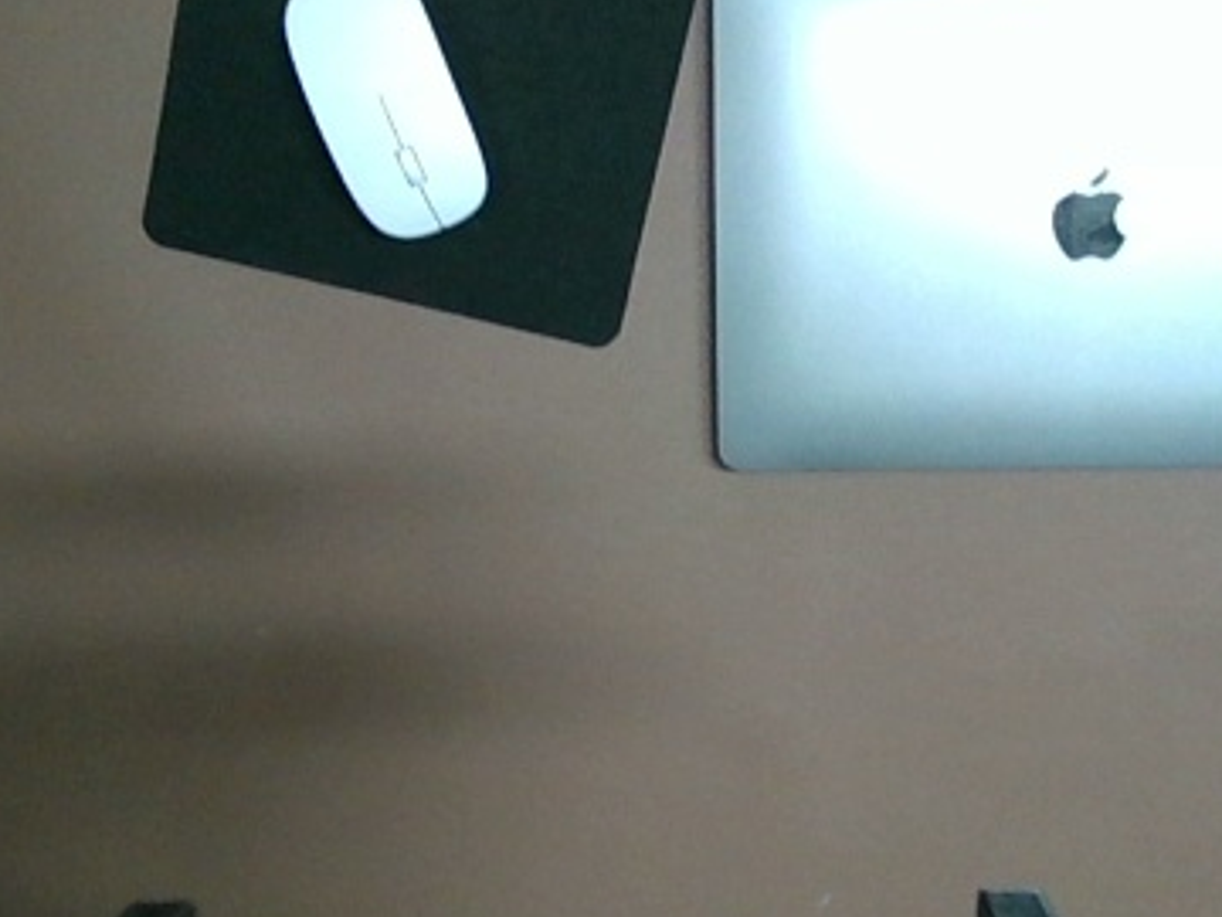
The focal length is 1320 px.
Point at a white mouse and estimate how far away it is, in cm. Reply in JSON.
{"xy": [364, 42], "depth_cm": 51.8}
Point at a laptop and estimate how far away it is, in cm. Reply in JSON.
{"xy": [1064, 208], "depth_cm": 53.8}
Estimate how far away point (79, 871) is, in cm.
59.6
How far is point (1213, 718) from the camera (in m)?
0.575
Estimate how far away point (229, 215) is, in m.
0.549
